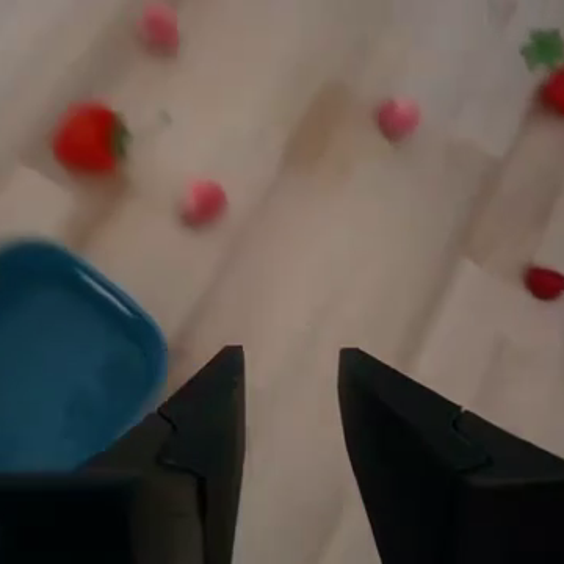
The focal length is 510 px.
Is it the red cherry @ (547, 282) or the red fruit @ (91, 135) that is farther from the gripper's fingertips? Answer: the red cherry
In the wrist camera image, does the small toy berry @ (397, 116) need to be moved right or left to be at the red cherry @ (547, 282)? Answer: right
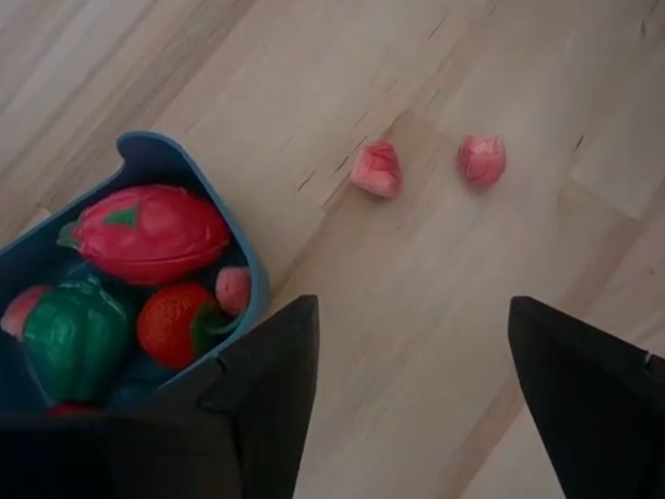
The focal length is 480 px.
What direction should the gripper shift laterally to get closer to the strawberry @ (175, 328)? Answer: left
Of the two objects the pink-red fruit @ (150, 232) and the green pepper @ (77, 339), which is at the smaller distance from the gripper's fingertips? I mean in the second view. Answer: the pink-red fruit
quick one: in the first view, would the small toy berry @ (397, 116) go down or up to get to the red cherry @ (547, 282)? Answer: down
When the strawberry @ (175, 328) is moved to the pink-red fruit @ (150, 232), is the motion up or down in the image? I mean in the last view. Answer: up
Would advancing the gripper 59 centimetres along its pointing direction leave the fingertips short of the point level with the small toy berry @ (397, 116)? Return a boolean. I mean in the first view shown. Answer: false
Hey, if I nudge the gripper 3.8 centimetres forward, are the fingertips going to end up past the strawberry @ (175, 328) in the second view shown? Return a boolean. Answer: false
